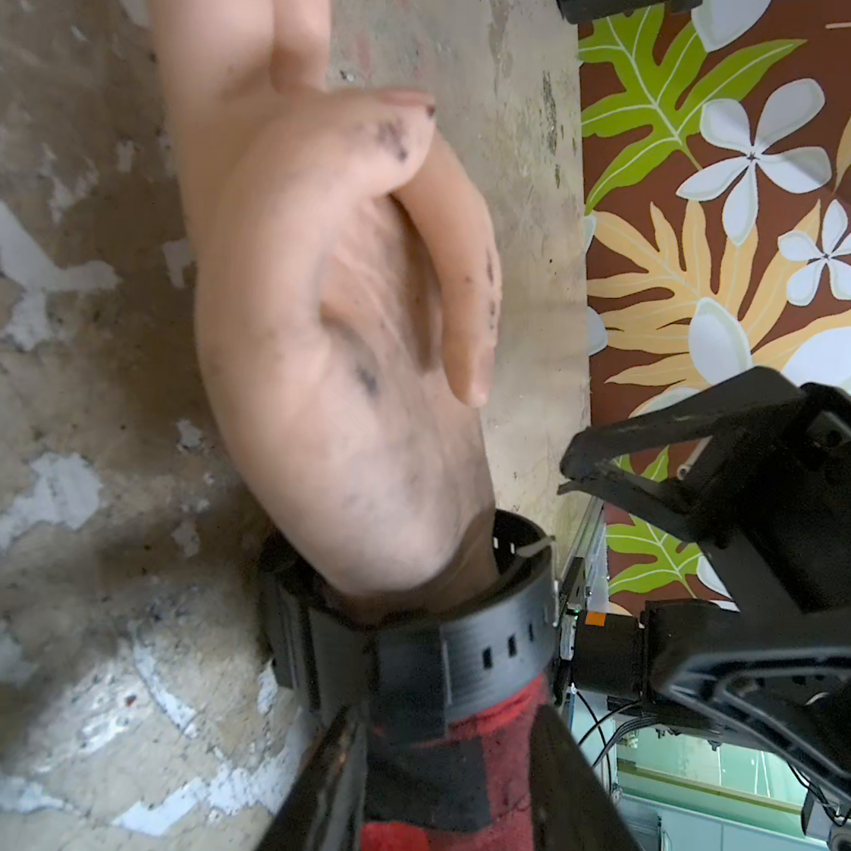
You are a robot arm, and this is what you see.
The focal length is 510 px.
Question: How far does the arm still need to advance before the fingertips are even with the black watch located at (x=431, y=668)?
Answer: 0.4 inches.

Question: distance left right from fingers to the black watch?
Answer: 0.2 inches left.

